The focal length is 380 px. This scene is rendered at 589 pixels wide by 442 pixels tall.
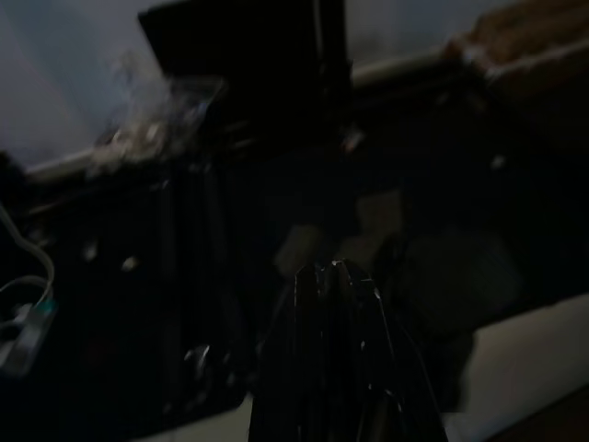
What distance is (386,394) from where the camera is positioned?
65 mm

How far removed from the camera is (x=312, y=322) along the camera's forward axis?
77 mm

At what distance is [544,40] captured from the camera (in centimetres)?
87.2

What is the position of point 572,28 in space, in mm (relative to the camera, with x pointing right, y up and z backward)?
(633, 441, -861)

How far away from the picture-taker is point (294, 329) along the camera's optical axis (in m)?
0.08

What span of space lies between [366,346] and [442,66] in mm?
1032

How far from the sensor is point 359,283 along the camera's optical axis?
0.294ft

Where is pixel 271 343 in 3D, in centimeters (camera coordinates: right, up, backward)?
(-0.5, -2.6, -7.7)

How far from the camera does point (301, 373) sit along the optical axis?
0.221ft

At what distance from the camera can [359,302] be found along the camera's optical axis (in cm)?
8.4

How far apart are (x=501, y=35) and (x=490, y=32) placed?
0.03m

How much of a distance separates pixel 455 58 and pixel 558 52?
0.737ft

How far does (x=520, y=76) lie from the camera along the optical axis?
35.28 inches

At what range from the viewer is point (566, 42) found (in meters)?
0.87

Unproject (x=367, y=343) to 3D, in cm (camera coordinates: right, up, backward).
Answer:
(1.4, -2.4, -7.4)
